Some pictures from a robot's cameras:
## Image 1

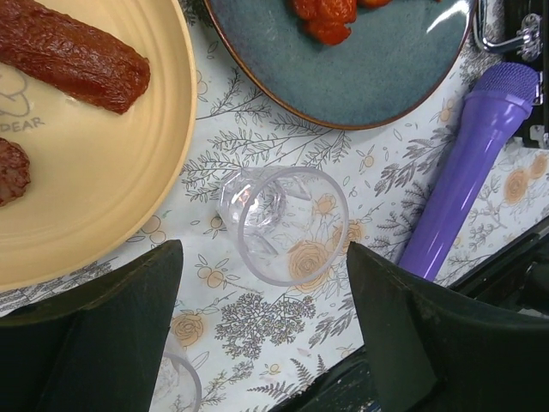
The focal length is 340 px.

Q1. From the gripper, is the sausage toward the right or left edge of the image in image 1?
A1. Left.

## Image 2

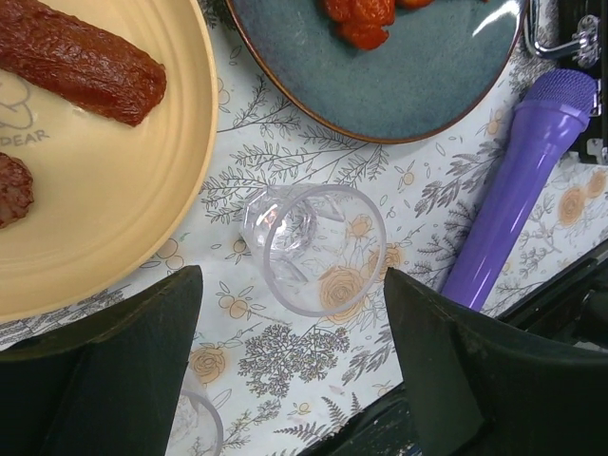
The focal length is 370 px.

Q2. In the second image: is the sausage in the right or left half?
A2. Left.

